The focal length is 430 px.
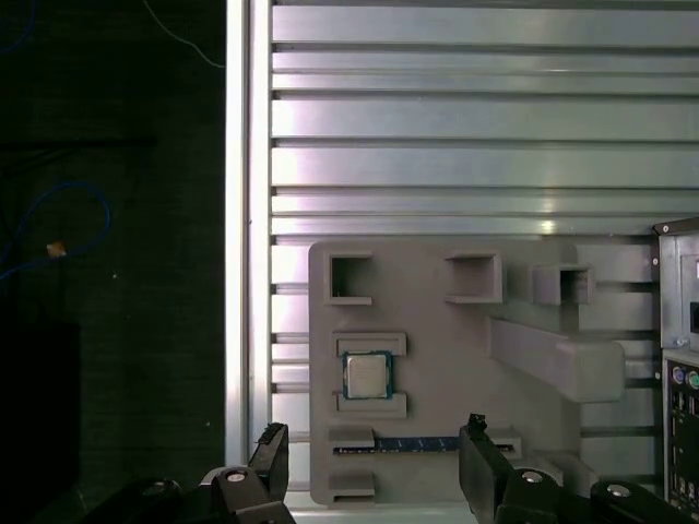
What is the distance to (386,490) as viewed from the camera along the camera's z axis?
1.125 ft

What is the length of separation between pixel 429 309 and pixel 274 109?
207 mm

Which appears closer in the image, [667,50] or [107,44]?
[667,50]

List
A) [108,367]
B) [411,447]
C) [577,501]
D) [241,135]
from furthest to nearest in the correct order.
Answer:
1. [108,367]
2. [241,135]
3. [411,447]
4. [577,501]

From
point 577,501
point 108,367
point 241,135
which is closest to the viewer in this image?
point 577,501

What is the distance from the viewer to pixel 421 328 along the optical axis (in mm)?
347

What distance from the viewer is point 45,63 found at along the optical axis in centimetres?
121.8

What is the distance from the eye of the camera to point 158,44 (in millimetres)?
1219

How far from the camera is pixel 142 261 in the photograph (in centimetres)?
119.8

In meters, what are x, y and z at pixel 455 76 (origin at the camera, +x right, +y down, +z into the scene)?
(0.090, -0.159, 0.358)

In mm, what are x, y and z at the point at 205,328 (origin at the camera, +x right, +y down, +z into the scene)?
(-391, 165, 1190)

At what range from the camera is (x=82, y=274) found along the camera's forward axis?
47.13 inches

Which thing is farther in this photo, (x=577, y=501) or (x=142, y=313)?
(x=142, y=313)

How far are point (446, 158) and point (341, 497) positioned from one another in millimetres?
278

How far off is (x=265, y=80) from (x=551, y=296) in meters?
0.282

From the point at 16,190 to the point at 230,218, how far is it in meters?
1.205

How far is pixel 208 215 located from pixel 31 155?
502 mm

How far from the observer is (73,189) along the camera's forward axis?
1204mm

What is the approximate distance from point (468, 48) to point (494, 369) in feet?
0.873

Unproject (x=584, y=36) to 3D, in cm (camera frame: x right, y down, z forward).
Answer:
(19.8, -19.4, 35.8)

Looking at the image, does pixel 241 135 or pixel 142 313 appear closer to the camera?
pixel 241 135

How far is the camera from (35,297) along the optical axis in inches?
46.95

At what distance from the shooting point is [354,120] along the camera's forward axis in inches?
14.04
